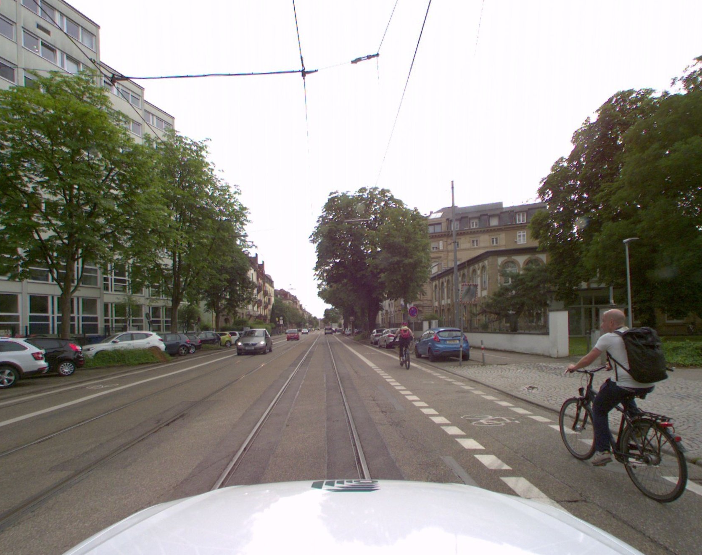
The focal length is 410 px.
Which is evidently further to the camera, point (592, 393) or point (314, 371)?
point (314, 371)

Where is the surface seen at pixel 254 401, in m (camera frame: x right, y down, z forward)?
(-2.00, 2.54, 8.17)

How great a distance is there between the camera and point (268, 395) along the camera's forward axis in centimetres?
891

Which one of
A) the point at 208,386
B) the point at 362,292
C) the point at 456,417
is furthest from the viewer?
the point at 362,292

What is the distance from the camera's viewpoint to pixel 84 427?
6.15 m

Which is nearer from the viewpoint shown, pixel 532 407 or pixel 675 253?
pixel 532 407

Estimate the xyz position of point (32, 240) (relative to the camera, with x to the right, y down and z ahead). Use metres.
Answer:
(-12.06, -1.33, 15.28)

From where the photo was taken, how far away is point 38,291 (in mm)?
27323

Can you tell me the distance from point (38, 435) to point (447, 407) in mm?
6755

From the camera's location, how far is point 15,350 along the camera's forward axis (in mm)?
11593

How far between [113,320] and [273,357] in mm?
23340

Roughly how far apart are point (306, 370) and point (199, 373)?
3732 millimetres

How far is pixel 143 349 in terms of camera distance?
19629 mm

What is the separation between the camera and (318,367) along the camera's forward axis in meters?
15.1

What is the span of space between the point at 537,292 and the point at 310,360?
18356mm

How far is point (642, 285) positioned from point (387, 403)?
789 inches

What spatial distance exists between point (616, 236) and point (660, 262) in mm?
2224

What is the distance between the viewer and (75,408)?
7.89 m

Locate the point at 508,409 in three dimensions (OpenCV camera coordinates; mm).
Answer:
(2960, 2460, 7529)

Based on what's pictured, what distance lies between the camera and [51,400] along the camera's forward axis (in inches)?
353

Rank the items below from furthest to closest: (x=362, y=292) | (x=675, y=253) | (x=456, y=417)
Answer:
(x=362, y=292) → (x=675, y=253) → (x=456, y=417)

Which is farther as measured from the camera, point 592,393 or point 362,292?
point 362,292

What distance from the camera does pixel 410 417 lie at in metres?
6.68
